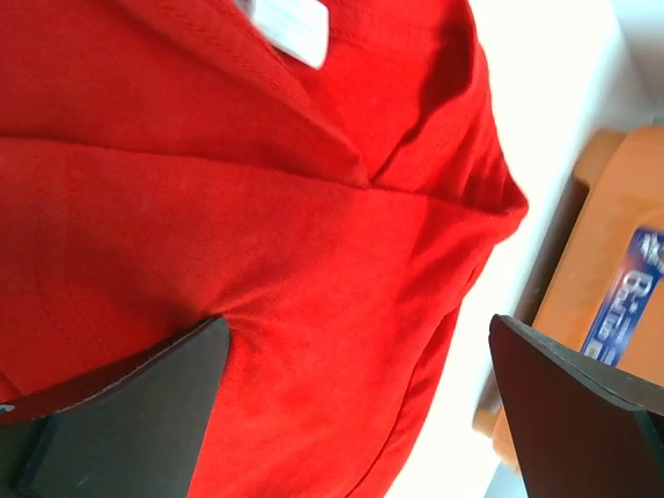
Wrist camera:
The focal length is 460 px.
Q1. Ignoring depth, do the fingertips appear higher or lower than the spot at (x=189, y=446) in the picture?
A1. Higher.

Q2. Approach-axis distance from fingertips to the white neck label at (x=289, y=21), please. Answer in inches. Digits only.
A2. 2.0

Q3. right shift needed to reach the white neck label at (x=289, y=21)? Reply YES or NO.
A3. NO.

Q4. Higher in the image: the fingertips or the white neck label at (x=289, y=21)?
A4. The white neck label at (x=289, y=21).

